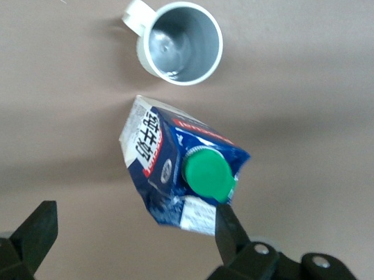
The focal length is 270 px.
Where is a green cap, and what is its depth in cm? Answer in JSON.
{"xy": [209, 176], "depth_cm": 19.0}
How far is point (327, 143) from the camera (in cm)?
43.8
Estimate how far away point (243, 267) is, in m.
0.092
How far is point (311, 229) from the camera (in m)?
0.465
